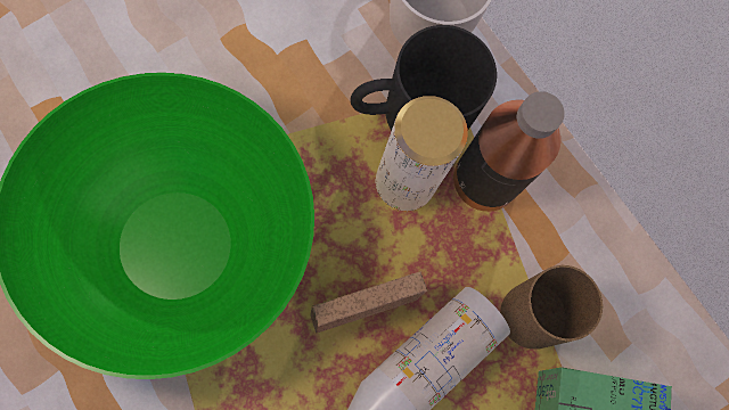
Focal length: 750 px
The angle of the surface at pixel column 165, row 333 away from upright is 44°.
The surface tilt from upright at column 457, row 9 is 89°.
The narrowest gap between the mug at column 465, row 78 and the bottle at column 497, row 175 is 1.0 centimetres.
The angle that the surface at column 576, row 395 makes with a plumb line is 90°.
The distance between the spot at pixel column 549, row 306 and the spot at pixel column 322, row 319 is 20.1 centimetres.
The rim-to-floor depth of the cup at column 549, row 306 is 7.4 centimetres.
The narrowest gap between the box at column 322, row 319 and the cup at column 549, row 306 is 7.3 centimetres.
